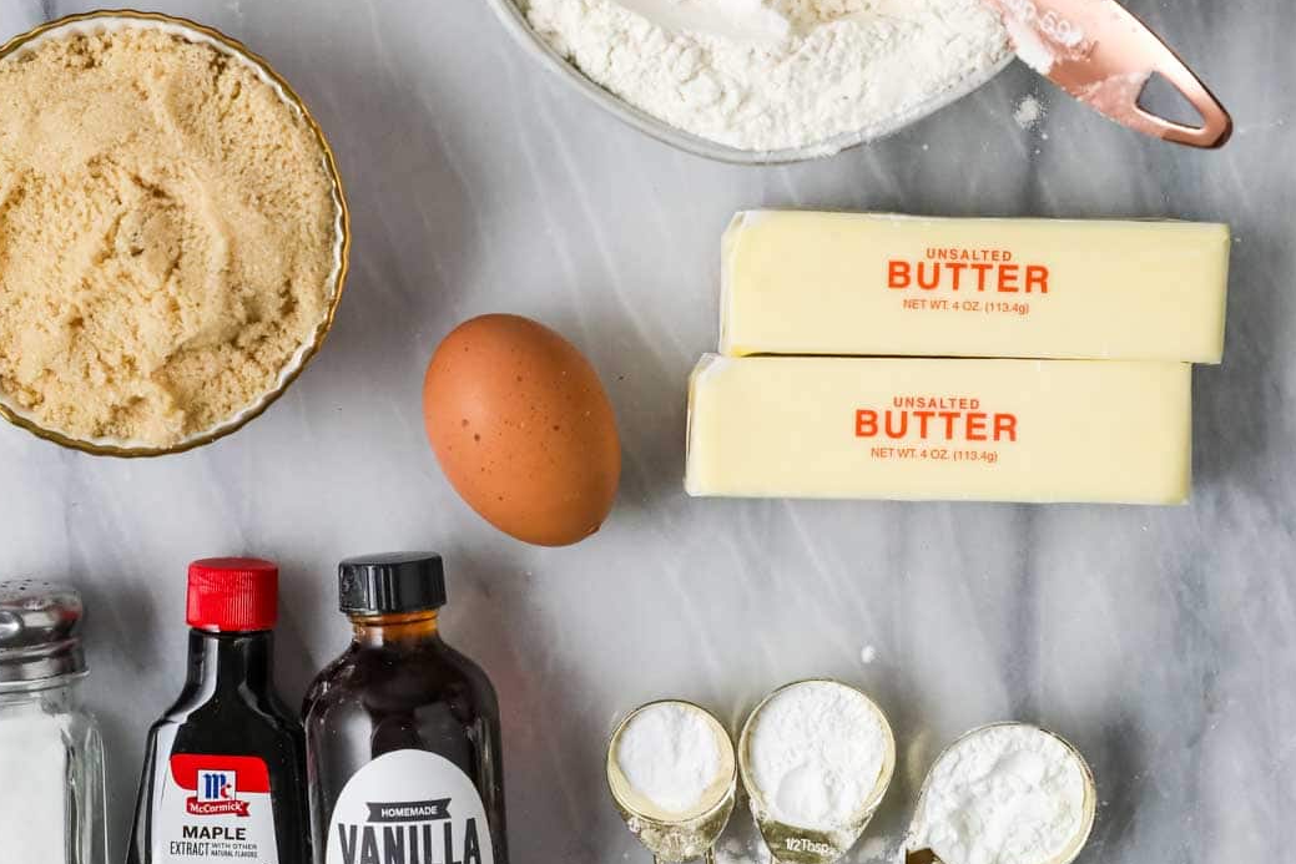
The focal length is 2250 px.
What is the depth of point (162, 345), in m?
0.524
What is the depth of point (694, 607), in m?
0.580
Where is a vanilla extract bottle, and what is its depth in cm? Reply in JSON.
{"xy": [407, 823], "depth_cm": 53.0}
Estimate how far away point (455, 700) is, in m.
0.542
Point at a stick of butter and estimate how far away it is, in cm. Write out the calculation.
Pixel: (971, 287)
Edge pixels: (724, 282), (1226, 291)
Span in pixels = sqrt((1226 - 724)^2 + (291 - 282)^2) = 502 px
Physical span: about 12.2 cm
Depth = focal length * physical span / span in pixels = 2250 * 12.2 / 502 = 54.7 cm
